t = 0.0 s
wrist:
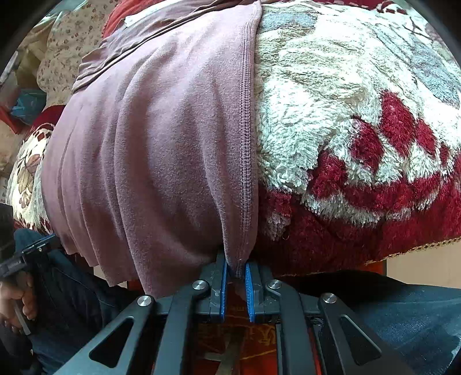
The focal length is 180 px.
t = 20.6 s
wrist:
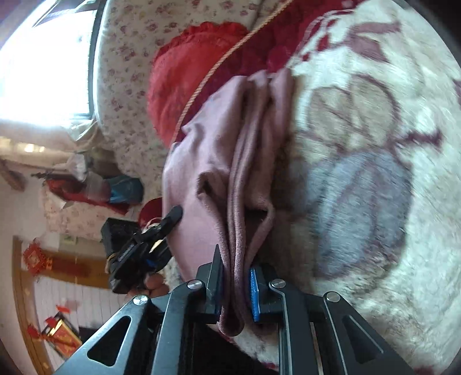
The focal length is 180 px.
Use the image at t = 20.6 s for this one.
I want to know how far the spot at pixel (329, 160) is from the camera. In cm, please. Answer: 9.8 centimetres
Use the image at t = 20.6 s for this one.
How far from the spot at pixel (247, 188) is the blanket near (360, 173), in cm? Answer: 7.0 centimetres
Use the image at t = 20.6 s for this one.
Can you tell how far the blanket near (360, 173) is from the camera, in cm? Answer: 7.9 centimetres
